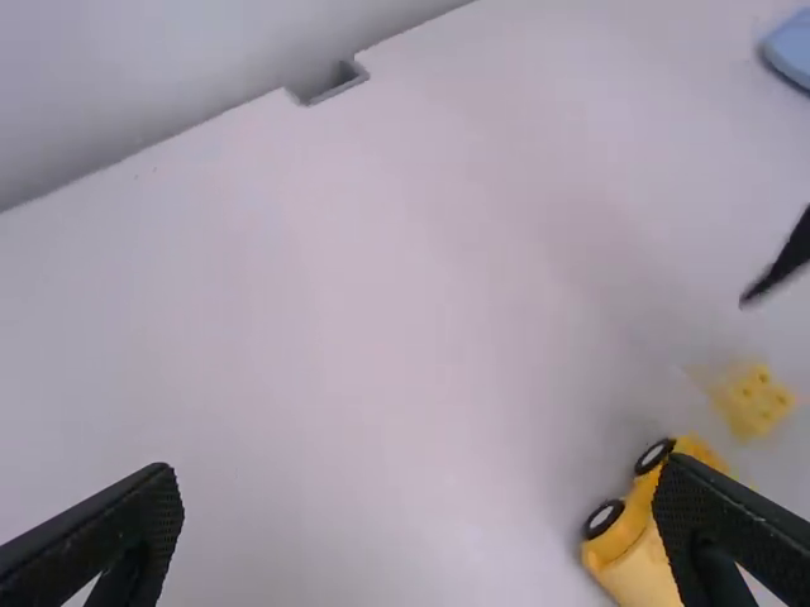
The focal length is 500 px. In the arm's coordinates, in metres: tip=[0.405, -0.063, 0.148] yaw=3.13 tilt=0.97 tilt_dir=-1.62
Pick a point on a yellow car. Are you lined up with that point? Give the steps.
Yellow car: pixel (623, 546)
Going straight down, the gripper lands at: (396, 548)
Gap right in the image ≈ 0.108 m
Gap up in the image ≈ -0.002 m
Image right, in the arm's axes = (cos(yaw), sin(yaw)) = (cos(3.13), sin(3.13)) = (-1.000, 0.012)
Image up, in the arm's axes = (-sin(yaw), cos(yaw)) = (-0.012, -1.000)
Move = gap right · image right + gap up · image up = 0.108 · (-1.000, 0.012) + (-0.002) · (-0.012, -1.000) = (-0.108, 0.003) m
Goal = tip + move = (0.405, -0.063) + (-0.108, 0.003) = (0.297, -0.060) m
Length of the move = √((-0.108)² + 0.003²) = 0.108 m
Lined up (within 0.02 m)? 0.108 ≥ 0.02, so no
